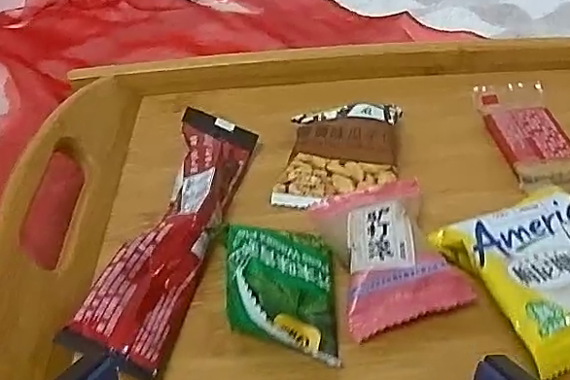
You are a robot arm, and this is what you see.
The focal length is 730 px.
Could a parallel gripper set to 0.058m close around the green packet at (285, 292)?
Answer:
yes
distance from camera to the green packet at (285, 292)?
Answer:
The green packet at (285, 292) appears at a camera distance of 25cm.
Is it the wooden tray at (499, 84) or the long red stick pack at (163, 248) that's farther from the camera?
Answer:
In terms of distance to the camera, between the wooden tray at (499, 84) and the long red stick pack at (163, 248) the larger belongs to the wooden tray.
